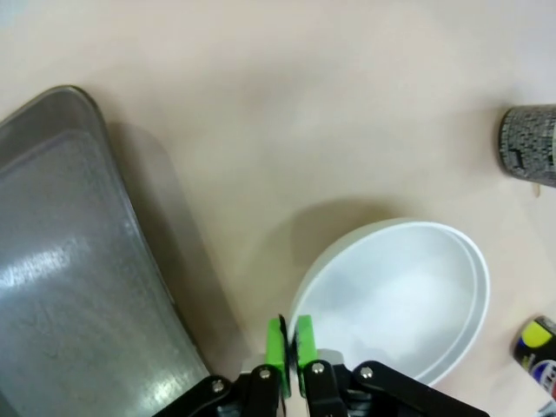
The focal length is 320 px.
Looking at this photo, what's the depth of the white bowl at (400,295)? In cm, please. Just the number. 15.6
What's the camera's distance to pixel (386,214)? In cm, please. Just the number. 18.7
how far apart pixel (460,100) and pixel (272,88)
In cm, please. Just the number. 12.7
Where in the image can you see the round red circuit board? Not in this picture.
